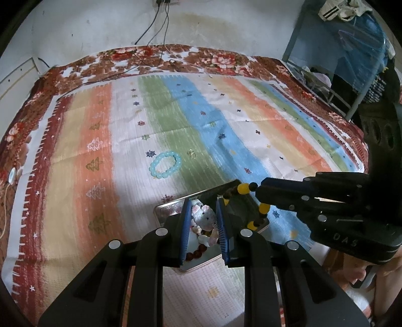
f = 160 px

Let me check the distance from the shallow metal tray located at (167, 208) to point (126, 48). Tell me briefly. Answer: Around 108.0 cm.
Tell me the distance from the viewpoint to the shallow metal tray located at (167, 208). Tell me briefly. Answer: The depth is 19.6 cm.
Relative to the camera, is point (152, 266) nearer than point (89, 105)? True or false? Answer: True.
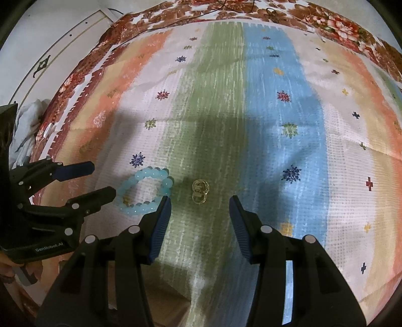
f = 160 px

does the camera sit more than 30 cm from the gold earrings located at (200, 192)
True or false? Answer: False.
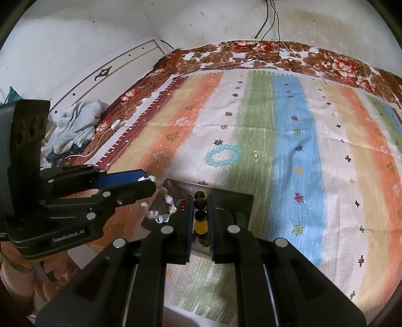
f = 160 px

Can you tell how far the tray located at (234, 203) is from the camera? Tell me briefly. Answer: The tray located at (234, 203) sits about 19.5 cm away.
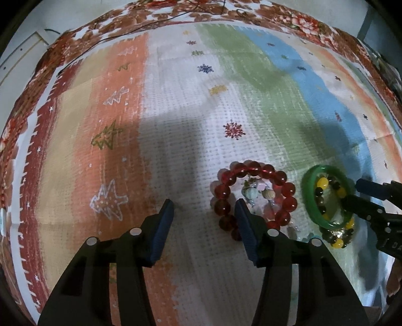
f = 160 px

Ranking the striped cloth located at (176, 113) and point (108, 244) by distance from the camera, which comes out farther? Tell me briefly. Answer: The striped cloth located at (176, 113) lies farther out.
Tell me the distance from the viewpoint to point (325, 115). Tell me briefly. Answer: 16.9 cm, roughly.
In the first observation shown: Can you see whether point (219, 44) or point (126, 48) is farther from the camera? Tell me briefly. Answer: I'd go with point (219, 44).
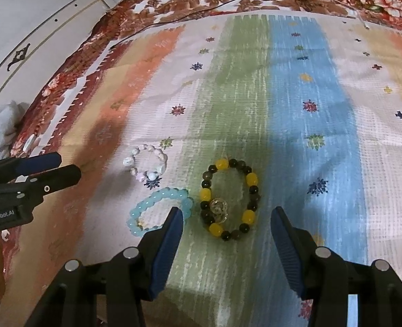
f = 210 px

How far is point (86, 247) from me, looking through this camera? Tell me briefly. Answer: Approximately 22.9 cm.
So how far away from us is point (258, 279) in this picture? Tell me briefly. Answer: Depth: 16.6 cm.
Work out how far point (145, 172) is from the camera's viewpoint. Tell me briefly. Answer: Roughly 26.7 cm from the viewpoint.
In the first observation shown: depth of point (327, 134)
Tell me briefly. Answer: Around 62.4 cm.
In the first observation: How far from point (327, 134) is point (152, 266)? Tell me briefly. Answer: I get 93.0 cm.
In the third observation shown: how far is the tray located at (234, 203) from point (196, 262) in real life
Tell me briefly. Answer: They're about 11.9 cm apart.
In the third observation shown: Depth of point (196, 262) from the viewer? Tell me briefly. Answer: Looks like 20.9 cm.
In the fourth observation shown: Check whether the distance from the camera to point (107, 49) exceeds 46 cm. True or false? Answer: False.
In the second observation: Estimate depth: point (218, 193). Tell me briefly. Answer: 16.1 cm.
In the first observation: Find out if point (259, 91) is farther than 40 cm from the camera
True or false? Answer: True.
